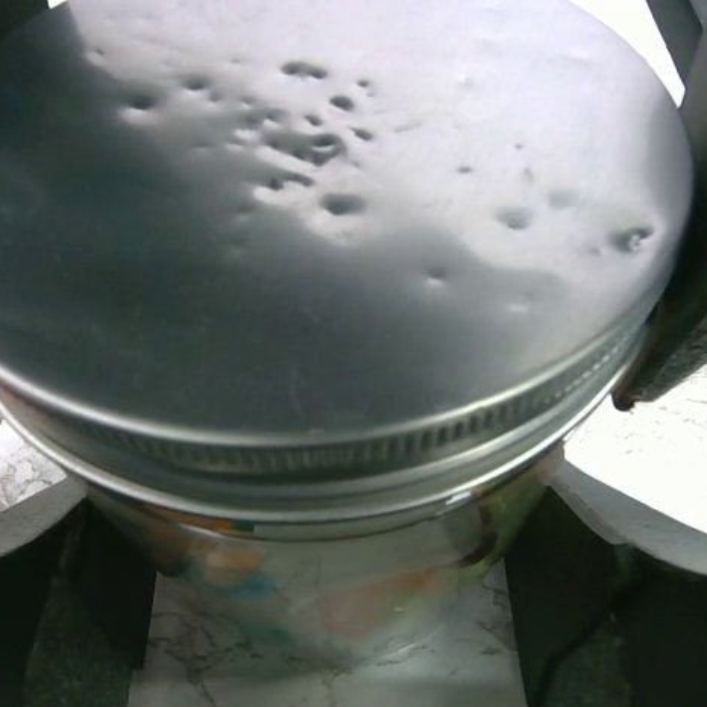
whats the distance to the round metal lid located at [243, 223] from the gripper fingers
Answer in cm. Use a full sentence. From the fingertips, the distance to the round metal lid located at [243, 223] comes to 9.7 centimetres.
